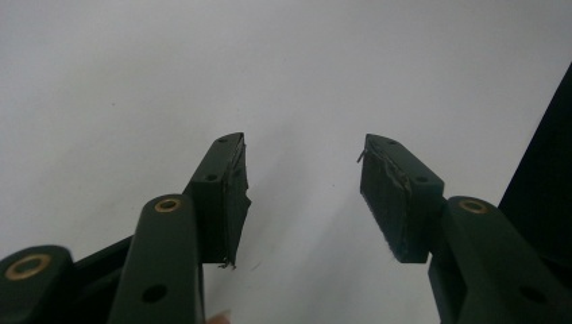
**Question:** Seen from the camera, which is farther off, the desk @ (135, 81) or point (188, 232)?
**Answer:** Ranking the desk @ (135, 81) and point (188, 232) by depth, the farther comes out as the desk @ (135, 81).

